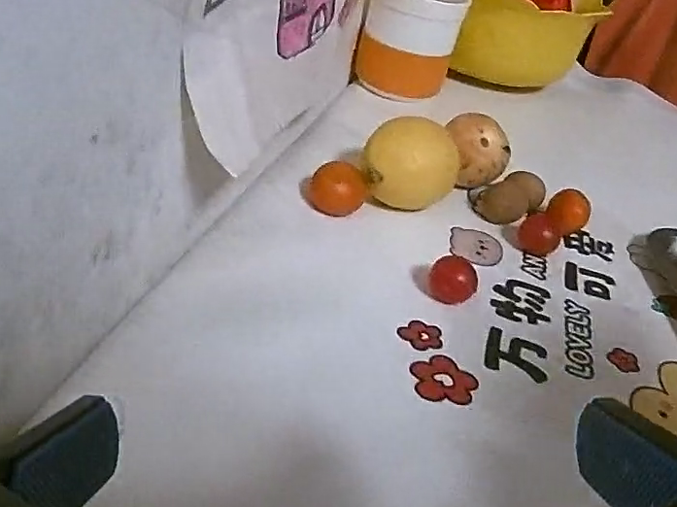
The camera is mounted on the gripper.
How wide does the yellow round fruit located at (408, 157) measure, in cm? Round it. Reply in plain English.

In reality, the yellow round fruit located at (408, 157) is 6 centimetres wide.

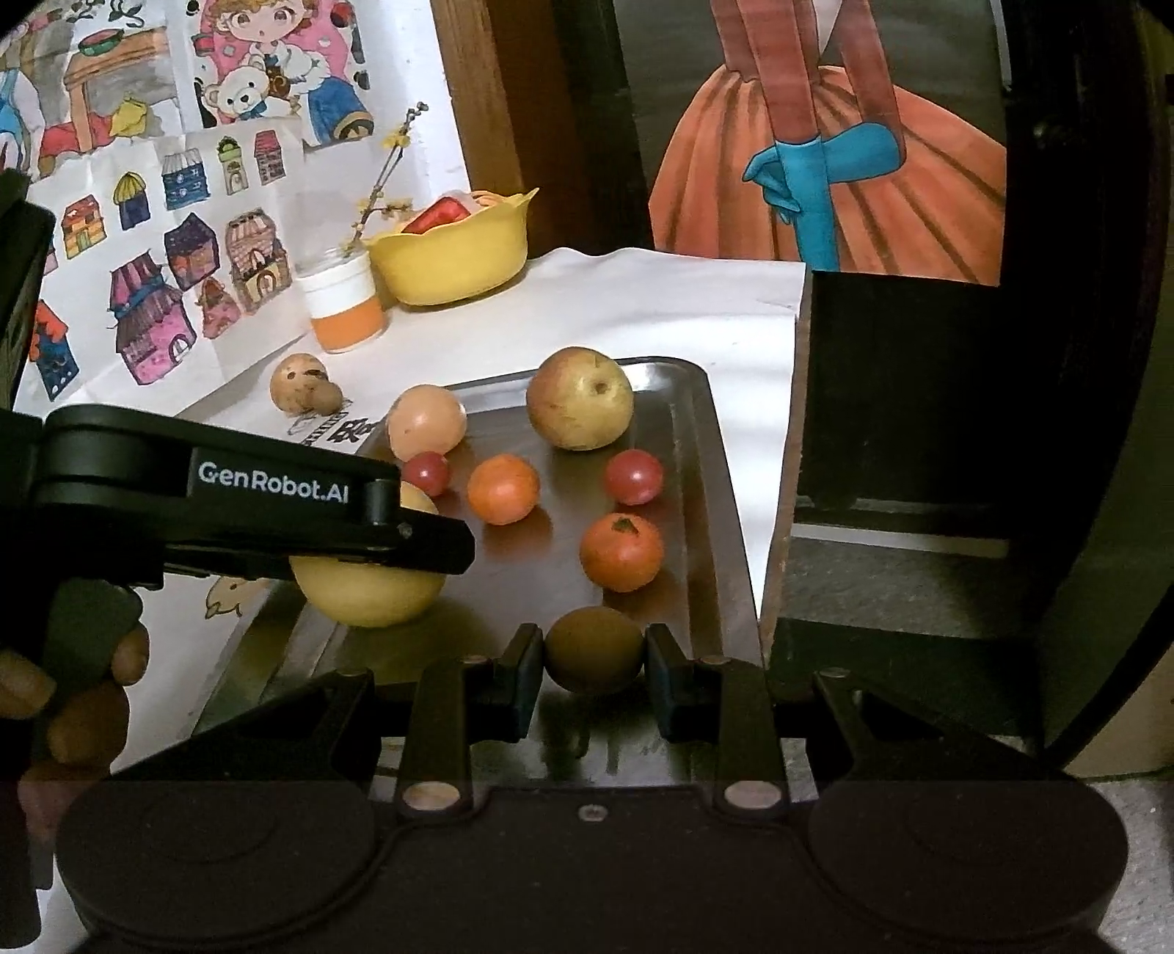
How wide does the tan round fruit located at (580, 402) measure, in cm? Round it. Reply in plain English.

In reality, the tan round fruit located at (580, 402) is 5 centimetres wide.

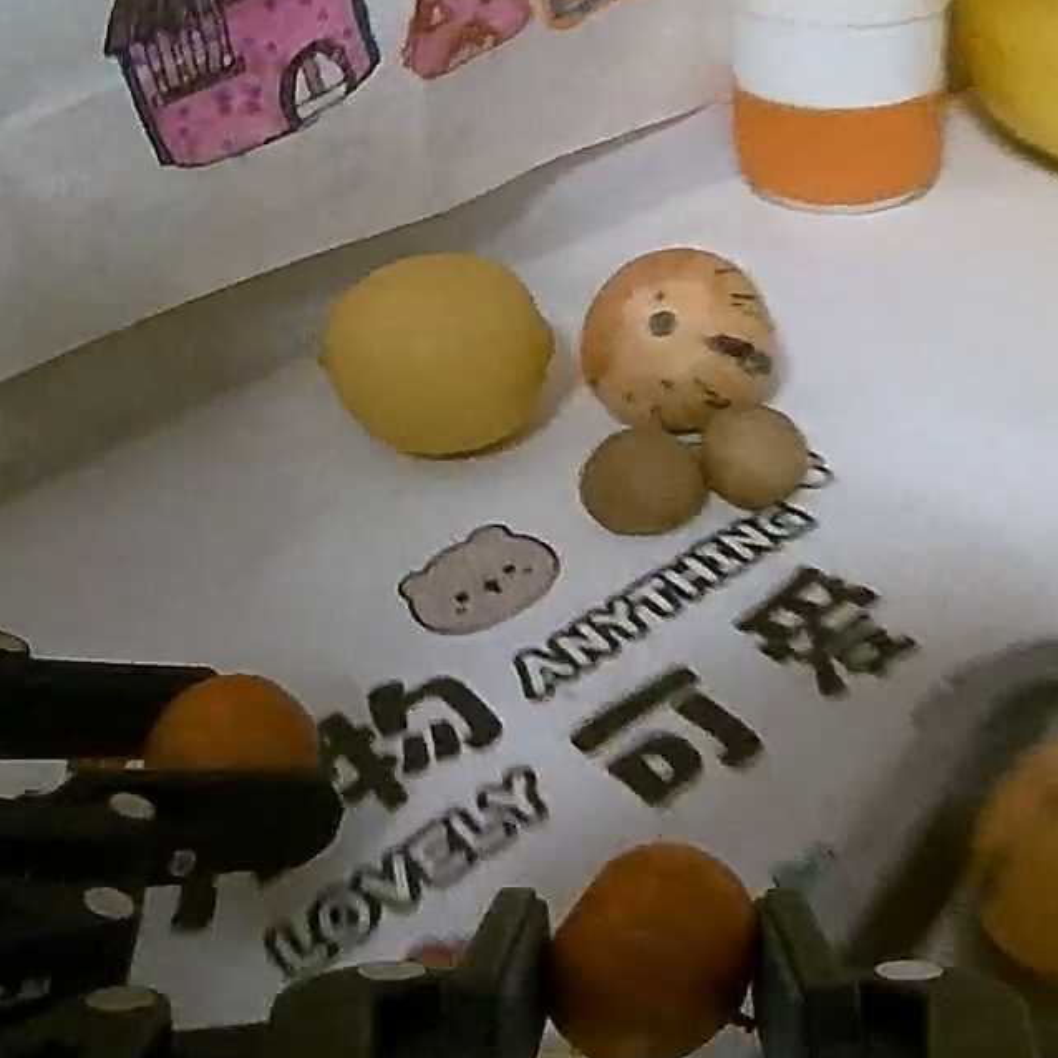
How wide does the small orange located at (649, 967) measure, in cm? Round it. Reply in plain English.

In reality, the small orange located at (649, 967) is 2 centimetres wide.

